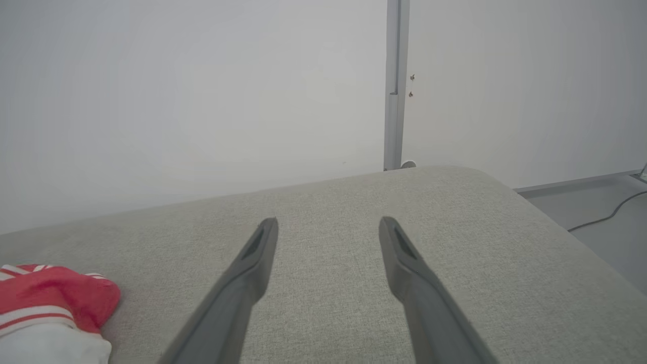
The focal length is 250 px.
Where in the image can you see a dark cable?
(587, 224)

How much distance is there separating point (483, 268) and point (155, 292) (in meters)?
0.35

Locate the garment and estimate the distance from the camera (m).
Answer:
(55, 293), 0.209 m

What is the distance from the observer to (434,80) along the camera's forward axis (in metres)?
0.64

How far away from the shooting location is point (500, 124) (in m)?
0.73

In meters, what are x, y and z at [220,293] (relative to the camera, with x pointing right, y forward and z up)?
(-0.030, 0.072, -0.033)

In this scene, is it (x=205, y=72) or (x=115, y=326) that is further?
(x=205, y=72)

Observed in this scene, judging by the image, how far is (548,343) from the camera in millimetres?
193

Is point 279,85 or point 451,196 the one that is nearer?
point 451,196

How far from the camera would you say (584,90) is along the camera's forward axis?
28.35 inches

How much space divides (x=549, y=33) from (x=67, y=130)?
1161 millimetres

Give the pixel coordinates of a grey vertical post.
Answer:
(394,86)

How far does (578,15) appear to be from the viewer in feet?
2.03

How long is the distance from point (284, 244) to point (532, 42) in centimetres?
81.0

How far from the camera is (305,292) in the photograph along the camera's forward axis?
25.2 cm

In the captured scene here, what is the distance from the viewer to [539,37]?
628mm

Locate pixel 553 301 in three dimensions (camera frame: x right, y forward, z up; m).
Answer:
(0.213, 0.221, -0.111)

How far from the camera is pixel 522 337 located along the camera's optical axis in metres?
0.20

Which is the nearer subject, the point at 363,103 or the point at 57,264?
the point at 57,264

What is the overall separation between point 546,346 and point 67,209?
86.9 centimetres
